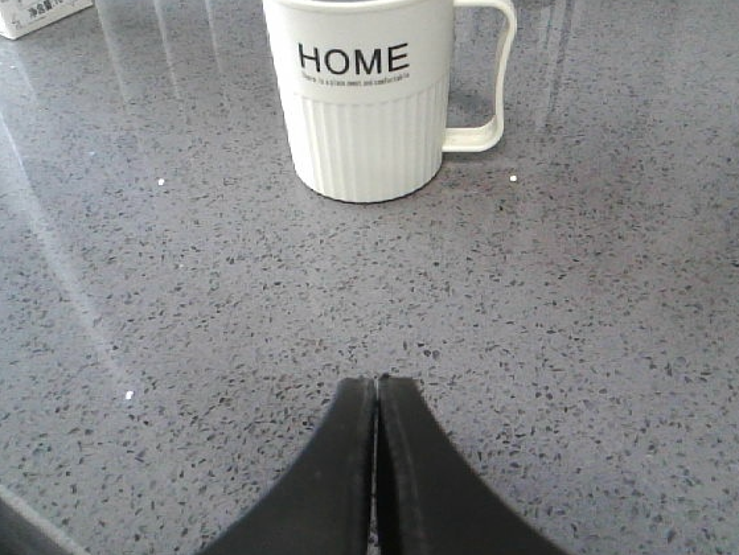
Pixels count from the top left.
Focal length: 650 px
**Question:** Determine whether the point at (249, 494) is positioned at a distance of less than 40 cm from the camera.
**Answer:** yes

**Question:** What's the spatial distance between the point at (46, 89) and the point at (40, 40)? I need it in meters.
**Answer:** 0.07 m

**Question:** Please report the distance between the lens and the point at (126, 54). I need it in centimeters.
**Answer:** 42 cm

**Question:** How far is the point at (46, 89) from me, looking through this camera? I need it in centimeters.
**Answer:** 40 cm

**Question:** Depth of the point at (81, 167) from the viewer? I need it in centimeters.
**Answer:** 34 cm

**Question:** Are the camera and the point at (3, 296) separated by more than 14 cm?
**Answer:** yes

